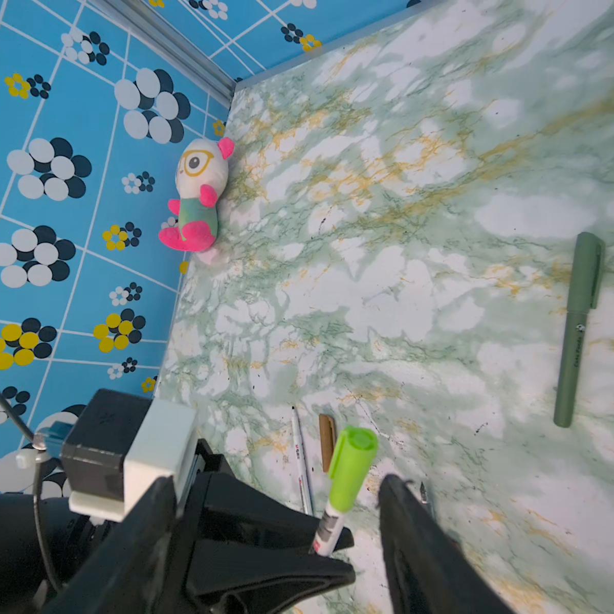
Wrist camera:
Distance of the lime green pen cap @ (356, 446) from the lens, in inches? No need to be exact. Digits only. 5
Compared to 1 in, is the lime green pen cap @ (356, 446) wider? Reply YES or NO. NO.
